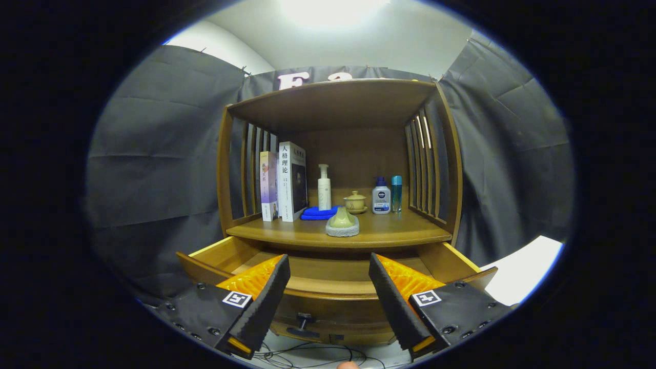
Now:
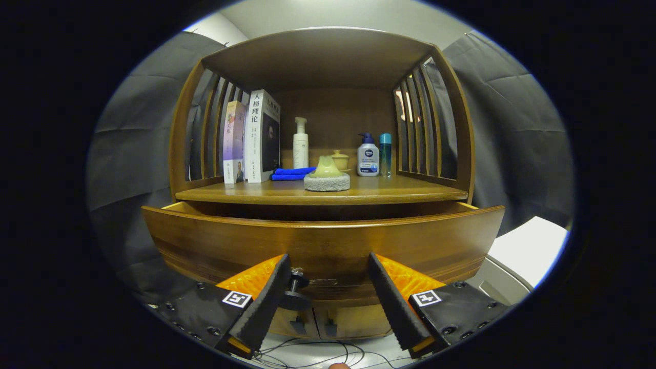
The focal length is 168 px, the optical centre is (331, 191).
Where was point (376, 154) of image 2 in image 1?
[388, 195]
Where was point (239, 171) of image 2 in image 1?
[274, 211]
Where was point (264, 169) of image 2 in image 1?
[295, 210]
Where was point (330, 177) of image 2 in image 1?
[343, 227]
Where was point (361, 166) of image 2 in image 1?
[374, 206]
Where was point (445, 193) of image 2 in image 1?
[434, 237]
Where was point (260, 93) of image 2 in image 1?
[287, 145]
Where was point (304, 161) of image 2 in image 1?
[327, 202]
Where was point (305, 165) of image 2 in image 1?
[328, 206]
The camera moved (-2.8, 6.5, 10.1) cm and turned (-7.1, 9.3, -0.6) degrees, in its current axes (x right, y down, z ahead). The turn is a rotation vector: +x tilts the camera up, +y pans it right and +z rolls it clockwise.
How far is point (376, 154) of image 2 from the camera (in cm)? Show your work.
In image 1: (388, 195)
Lens distortion: too large to triangulate
Depth: about 45.4 cm
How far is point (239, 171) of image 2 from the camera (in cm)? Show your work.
In image 1: (274, 211)
Lens distortion: too large to triangulate
Depth: about 37.4 cm
